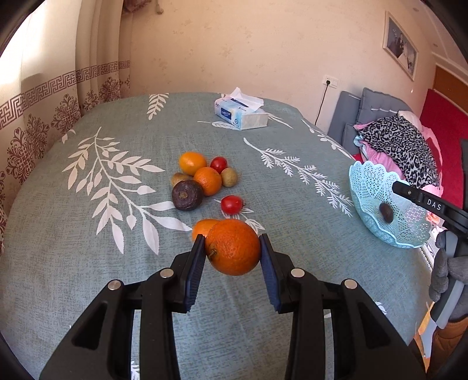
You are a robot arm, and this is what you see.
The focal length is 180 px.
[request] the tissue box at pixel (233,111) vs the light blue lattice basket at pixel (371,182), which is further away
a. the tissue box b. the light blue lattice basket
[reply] a.
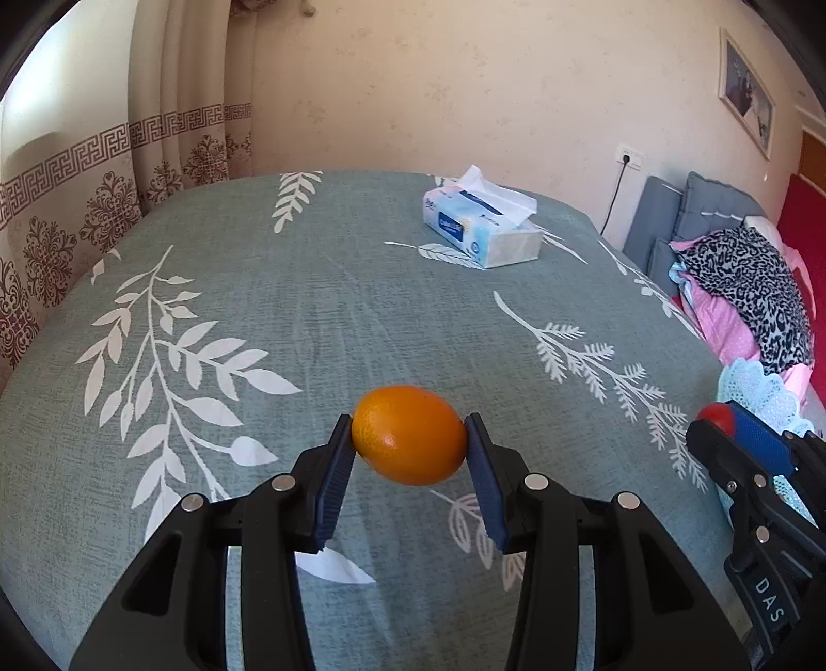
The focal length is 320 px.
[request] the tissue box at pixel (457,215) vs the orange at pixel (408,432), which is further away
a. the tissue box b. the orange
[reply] a.
